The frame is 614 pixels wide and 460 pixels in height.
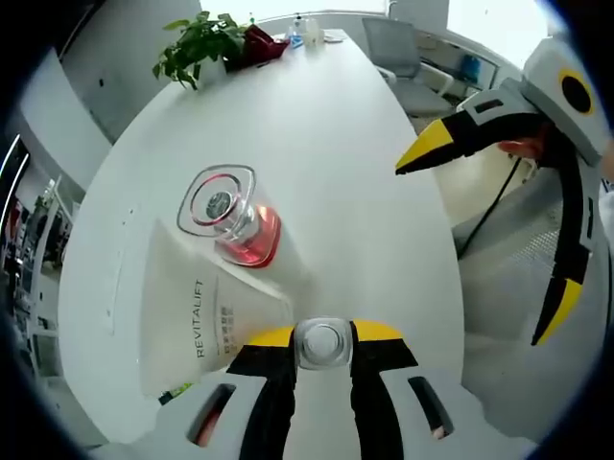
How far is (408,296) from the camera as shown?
0.206m

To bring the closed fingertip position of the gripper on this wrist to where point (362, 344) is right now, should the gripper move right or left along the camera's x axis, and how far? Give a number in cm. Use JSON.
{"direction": "right", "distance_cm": 2.4}

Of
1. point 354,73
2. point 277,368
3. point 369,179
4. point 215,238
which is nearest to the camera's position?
point 277,368

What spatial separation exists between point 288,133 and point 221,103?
0.300 m

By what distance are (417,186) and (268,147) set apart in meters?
0.257

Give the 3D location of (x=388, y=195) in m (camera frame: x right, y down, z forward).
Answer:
(0.107, -0.048, 0.266)

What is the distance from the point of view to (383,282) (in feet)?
0.712

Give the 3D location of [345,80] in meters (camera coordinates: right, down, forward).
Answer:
(0.095, -0.409, 0.440)

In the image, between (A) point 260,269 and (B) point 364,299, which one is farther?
(B) point 364,299

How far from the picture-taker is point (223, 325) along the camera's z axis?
78 mm

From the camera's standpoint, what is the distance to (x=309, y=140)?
33.1cm

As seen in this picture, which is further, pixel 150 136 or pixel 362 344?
pixel 150 136

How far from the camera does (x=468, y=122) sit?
0.289 feet

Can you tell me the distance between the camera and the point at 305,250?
0.802 ft

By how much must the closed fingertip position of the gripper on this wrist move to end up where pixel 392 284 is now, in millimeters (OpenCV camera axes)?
(96, 12, 91)

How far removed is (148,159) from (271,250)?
1.807ft

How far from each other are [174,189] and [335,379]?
406 millimetres

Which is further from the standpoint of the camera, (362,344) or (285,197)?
(285,197)

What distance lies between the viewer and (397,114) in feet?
1.146

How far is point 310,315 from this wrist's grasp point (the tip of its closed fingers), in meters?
0.097

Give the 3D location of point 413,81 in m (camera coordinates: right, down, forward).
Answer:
(0.760, -1.102, 1.075)

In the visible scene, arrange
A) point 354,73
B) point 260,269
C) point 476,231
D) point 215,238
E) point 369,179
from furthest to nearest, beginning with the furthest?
point 354,73
point 369,179
point 476,231
point 260,269
point 215,238

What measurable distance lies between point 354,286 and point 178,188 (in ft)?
1.144

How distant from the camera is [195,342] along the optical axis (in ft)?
0.199

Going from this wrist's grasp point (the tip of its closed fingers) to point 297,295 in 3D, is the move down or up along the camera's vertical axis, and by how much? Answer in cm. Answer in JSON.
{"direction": "down", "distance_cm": 2.4}

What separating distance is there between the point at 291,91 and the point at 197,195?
47.9 centimetres

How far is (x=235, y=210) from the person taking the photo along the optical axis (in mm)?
92
